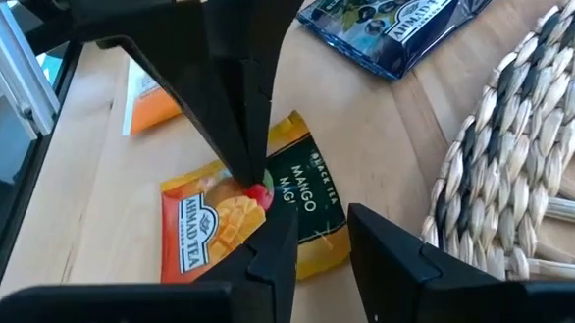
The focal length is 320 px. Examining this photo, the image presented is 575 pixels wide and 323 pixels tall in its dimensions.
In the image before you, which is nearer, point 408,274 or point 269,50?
point 408,274

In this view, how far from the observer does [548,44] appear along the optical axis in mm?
108

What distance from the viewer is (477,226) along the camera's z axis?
92 mm

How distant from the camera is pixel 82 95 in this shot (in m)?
0.233

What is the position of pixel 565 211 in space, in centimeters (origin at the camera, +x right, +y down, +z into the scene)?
(7.7, 1.4, 8.4)

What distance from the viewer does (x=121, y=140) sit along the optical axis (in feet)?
0.617

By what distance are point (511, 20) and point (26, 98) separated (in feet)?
0.952

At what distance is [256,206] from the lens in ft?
0.425

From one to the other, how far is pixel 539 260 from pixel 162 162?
15.7cm

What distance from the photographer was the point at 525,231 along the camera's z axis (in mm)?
85

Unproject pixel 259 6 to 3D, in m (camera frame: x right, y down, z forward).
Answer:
(-0.009, -0.051, 0.105)

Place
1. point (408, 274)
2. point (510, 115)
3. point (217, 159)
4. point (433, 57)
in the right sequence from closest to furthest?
point (408, 274) → point (510, 115) → point (433, 57) → point (217, 159)

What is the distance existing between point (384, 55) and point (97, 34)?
0.347 ft

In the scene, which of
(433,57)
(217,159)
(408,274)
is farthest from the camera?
(217,159)

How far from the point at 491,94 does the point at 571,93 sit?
2.3 centimetres

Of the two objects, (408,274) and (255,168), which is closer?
(408,274)

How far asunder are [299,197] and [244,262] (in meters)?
0.061

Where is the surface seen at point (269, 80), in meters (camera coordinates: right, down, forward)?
(-0.007, -0.031, 0.122)

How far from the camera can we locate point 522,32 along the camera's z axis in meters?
0.116

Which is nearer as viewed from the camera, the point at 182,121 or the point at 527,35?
the point at 527,35

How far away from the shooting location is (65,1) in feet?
0.298

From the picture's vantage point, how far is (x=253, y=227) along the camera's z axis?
12.6cm

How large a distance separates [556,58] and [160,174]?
0.562 feet
